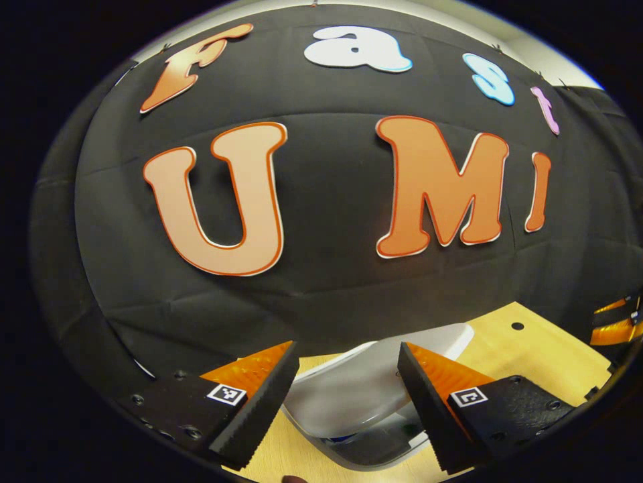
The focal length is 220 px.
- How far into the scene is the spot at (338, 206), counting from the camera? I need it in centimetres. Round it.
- 38cm
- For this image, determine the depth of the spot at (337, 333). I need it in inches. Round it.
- 20in
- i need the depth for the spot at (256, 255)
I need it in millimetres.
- 395mm
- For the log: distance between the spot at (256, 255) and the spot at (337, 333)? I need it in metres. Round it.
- 0.31m
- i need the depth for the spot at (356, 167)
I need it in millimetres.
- 360mm
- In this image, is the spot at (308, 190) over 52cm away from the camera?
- no
